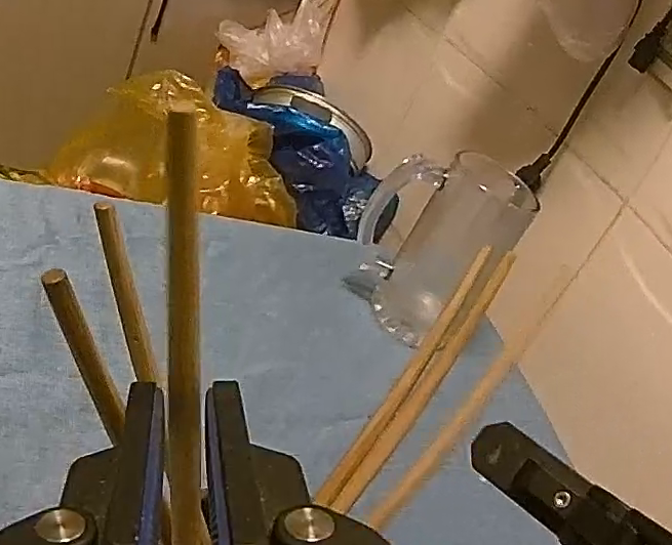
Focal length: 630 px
Of the spot at (227, 37) and the spot at (666, 113), the one sitting further away is the spot at (227, 37).
Judging by eye, the spot at (285, 44) is 1127 millimetres from the camera.
The nearer to the camera, of the spot at (219, 411) and the spot at (370, 271), is the spot at (219, 411).
From the lens, the spot at (427, 371) is about 233 millimetres away.
The camera depth at the spot at (140, 134) is 688 millimetres.
